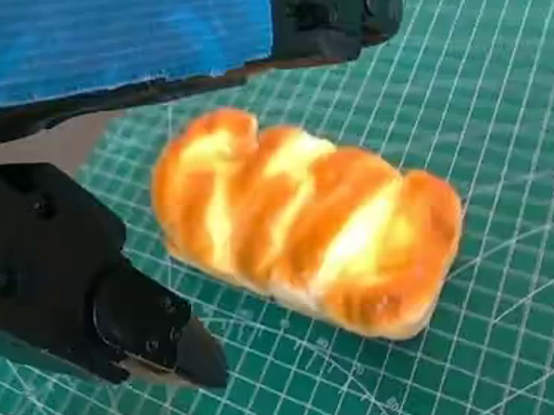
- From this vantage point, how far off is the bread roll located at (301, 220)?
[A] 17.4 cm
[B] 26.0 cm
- A
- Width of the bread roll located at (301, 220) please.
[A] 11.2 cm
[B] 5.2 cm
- B
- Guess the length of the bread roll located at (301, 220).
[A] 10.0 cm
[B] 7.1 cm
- A
